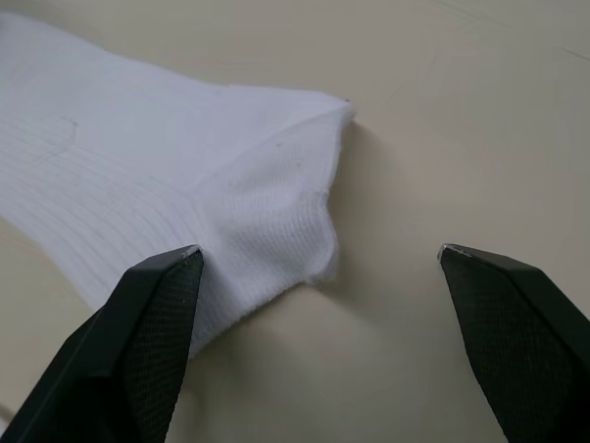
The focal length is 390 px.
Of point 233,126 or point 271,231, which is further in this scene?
point 233,126

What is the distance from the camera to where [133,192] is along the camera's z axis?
0.387 ft

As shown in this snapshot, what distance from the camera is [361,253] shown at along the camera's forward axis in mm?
99

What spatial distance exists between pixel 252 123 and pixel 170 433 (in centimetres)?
8.7

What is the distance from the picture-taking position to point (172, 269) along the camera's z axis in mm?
78

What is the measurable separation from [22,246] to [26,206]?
1.5 centimetres

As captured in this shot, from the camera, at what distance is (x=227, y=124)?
12.4 centimetres

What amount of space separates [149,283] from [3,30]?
0.170 meters

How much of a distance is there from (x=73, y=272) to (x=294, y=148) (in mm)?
70

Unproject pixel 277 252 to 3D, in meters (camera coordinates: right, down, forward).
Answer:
(-0.004, 0.008, 0.096)

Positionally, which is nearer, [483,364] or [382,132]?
[483,364]

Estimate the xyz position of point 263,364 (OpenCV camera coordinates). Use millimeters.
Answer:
(-8, 34, 93)

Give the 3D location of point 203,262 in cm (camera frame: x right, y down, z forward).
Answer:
(-2.4, 1.1, 10.1)

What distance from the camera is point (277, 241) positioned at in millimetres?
95

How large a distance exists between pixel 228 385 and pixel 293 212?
1.75 inches

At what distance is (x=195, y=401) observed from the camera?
0.090m

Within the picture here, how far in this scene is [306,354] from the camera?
0.305 feet

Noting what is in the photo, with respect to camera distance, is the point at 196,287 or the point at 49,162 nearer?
the point at 196,287

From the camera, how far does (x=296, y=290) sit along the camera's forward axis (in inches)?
3.86

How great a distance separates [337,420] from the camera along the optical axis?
0.285ft

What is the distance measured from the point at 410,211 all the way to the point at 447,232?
0.037ft
